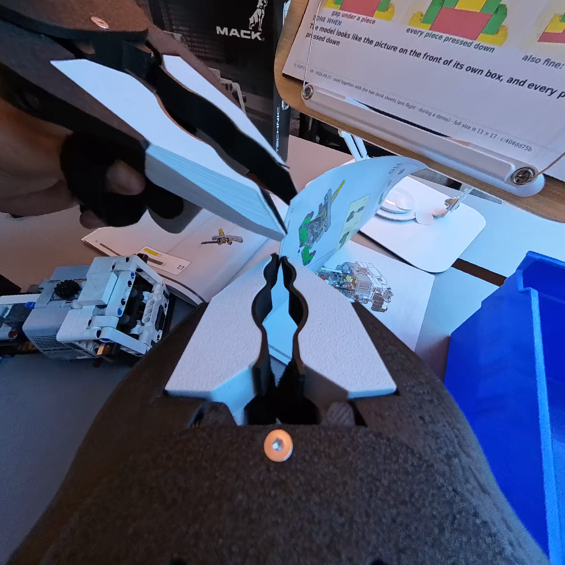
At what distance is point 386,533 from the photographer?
3.9 centimetres

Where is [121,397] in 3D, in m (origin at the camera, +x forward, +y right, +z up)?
(0.063, -0.042, -0.030)

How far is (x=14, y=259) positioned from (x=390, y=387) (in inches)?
15.15

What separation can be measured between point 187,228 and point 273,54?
8.46 inches

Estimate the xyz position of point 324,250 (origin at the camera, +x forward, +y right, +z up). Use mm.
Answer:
(199, 35, 27)

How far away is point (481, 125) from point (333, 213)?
0.131m

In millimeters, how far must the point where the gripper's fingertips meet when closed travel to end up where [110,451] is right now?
119

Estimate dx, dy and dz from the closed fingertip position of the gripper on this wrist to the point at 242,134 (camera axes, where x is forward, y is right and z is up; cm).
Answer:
(-3.1, -2.0, 6.0)

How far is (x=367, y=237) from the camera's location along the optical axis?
0.311 m

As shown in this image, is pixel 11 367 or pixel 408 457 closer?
pixel 408 457

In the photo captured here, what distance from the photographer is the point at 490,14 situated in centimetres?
16.5

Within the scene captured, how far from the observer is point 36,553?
40 mm

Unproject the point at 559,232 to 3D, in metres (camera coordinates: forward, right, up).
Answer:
(0.330, 0.385, 0.070)

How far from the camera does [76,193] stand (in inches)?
4.37

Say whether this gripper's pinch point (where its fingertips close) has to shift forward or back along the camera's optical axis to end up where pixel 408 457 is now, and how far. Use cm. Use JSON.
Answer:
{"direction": "back", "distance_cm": 10.5}

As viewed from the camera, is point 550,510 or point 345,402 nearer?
point 345,402

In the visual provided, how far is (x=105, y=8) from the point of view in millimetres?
104

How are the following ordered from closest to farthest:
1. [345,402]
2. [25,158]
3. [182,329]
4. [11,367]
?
[345,402]
[182,329]
[25,158]
[11,367]

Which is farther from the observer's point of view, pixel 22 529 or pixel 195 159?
pixel 22 529

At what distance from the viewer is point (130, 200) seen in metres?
0.119

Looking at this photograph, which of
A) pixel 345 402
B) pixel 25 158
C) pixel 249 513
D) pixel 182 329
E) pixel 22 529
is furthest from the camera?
pixel 22 529

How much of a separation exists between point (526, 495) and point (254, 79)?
39.9 cm

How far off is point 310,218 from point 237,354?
99mm

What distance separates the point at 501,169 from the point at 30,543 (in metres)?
0.260

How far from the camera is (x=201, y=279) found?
23.1 cm

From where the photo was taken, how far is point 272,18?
0.778ft

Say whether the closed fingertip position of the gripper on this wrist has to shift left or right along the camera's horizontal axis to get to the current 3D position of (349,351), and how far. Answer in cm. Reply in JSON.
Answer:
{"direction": "right", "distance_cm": 2.2}
